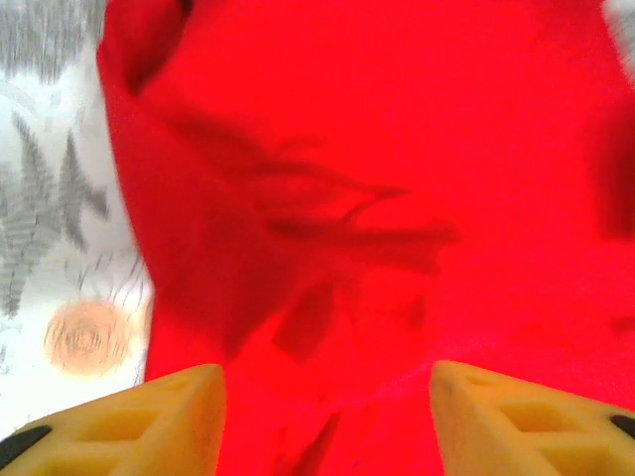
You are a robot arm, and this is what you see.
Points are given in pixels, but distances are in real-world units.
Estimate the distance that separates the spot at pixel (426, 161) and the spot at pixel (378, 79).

2.2 inches

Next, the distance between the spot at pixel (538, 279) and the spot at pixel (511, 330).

1.4 inches

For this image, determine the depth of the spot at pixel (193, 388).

3.0 inches

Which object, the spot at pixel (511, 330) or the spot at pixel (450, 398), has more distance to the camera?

the spot at pixel (511, 330)

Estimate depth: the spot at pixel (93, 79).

8.2 inches

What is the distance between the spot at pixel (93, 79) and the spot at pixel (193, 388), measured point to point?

7.9 inches

